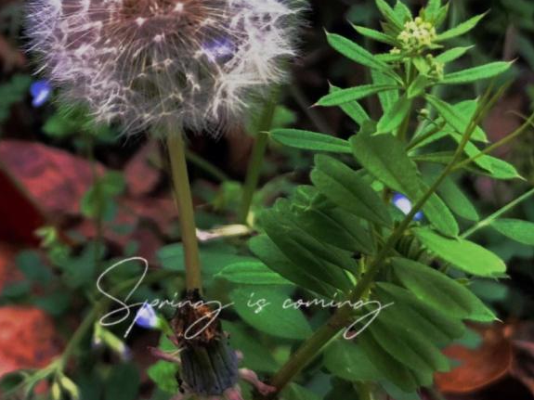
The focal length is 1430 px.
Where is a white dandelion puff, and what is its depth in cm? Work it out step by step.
Position in the image: (162, 19)
Endpoints: (27, 16), (294, 25)
Size in pixels = √((294 − 27)² + (25 − 16)²) = 267 px
Real size ≈ 4.4 cm
Depth = focal length × real size / size in pixels = 1430 × 4.4 / 267 = 23.6 cm
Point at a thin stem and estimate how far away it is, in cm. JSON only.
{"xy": [276, 92], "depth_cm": 24.5}
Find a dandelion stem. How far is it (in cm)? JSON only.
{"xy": [189, 282], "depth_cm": 22.4}
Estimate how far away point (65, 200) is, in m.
0.349
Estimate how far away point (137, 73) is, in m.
0.228
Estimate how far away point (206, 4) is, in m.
0.239
